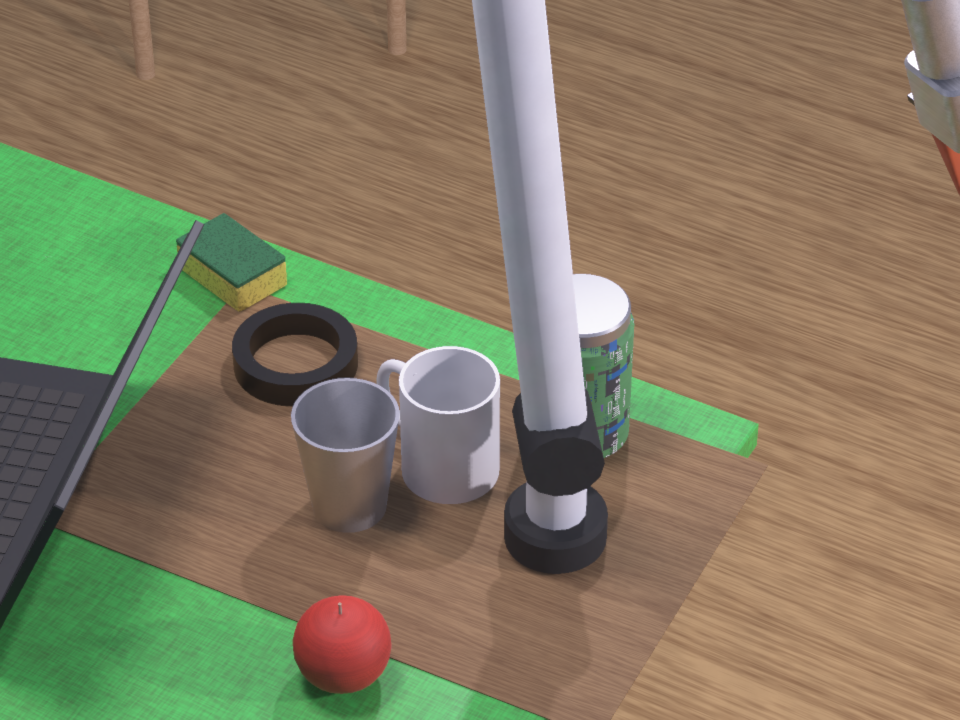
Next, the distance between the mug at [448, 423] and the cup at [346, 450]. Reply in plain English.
Straight-line distance, the mug at [448, 423] to the cup at [346, 450]: 0.3 feet.

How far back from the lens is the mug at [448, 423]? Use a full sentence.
The range from the camera to the mug at [448, 423] is 6.8 feet.

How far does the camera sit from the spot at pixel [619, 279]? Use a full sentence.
Seen from the camera, the spot at pixel [619, 279] lies at a depth of 11.8 feet.

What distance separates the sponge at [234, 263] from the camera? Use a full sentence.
Measured from the camera, the sponge at [234, 263] is 7.5 feet away.

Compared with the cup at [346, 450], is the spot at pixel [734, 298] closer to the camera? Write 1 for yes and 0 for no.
0

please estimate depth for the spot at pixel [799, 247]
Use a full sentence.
The picture puts the spot at pixel [799, 247] at a depth of 12.0 feet.

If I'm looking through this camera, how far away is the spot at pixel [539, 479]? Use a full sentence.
The distance from the camera to the spot at pixel [539, 479] comes out to 6.5 feet.

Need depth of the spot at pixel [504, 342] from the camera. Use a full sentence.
From the lens, the spot at pixel [504, 342] is about 7.4 feet away.

